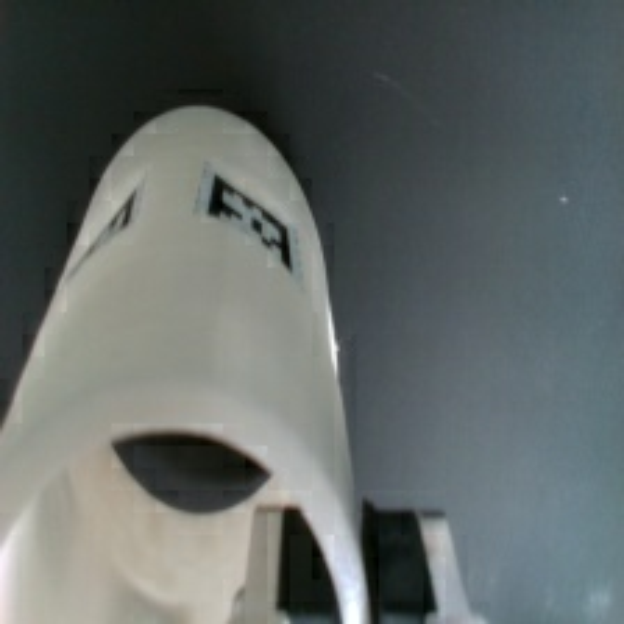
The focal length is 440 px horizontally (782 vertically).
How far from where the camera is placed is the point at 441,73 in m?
0.152

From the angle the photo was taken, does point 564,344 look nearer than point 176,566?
No

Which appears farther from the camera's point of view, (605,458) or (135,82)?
(605,458)

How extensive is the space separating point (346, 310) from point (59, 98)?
0.110m

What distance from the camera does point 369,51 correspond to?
0.495 ft

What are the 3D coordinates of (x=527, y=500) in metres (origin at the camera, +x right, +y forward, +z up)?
(0.085, 0.177, -0.044)

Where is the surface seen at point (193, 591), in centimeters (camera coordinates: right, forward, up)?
(-3.9, 13.9, -5.0)

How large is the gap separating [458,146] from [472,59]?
17 mm

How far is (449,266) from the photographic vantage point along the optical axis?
16.2cm

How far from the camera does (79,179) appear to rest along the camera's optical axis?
6.22 inches

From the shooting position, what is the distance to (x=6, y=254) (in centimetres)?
16.3

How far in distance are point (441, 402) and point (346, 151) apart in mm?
66

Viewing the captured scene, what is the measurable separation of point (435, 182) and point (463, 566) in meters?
0.091

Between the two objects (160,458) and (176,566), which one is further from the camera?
(160,458)

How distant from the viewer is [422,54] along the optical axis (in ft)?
0.495

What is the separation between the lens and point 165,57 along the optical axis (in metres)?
0.151

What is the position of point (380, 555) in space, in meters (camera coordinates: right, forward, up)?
(0.013, 0.092, -0.029)

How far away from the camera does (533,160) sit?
15.6 centimetres

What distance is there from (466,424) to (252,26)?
115mm

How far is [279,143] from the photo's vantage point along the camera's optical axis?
0.156 meters
